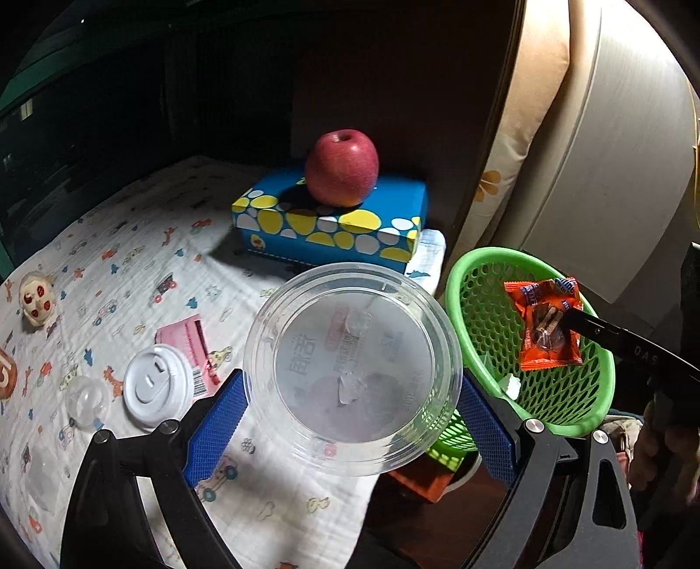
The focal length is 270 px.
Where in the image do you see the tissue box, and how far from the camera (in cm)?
[333, 223], 27.6 cm

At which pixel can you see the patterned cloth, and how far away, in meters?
[145, 263], 0.337 meters

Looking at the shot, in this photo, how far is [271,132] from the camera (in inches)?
21.01

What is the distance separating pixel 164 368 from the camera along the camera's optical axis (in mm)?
205

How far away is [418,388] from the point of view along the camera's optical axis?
4.17 inches

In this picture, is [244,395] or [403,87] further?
[403,87]

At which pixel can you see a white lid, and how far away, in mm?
(158, 385), 198 mm

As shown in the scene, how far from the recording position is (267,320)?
0.374ft

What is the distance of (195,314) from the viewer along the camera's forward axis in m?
0.289

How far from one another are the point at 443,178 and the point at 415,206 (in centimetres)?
9.8

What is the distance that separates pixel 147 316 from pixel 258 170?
16.81 inches

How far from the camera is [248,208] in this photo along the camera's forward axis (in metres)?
0.293

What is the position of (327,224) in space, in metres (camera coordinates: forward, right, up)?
(0.278, -0.023, 0.077)

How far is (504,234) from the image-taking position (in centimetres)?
72.5

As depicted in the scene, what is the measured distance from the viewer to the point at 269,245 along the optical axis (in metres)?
0.338

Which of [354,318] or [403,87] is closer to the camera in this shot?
[354,318]

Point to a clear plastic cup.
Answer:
[352,368]

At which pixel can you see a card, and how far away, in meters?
(188, 346), 0.241 meters

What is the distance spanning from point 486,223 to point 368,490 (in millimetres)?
719

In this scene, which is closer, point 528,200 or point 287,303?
point 287,303

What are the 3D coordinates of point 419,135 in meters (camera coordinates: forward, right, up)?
(0.317, 0.098, 0.226)

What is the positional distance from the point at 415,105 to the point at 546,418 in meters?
0.478
